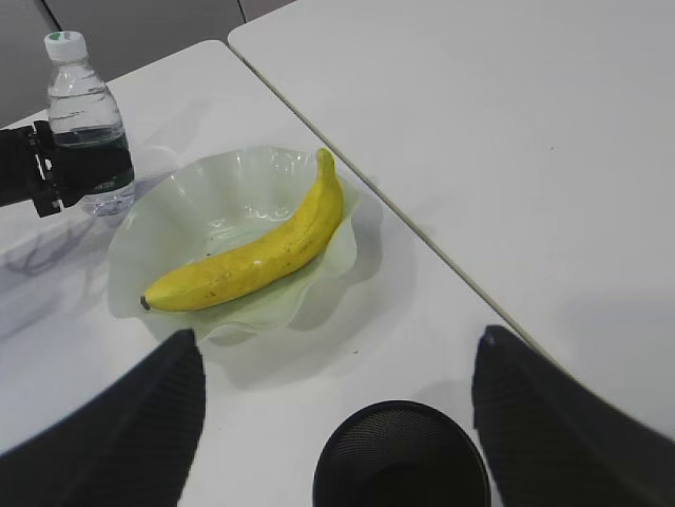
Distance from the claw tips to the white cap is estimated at 44 cm.
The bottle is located 45 cm from the end effector's fingertips.
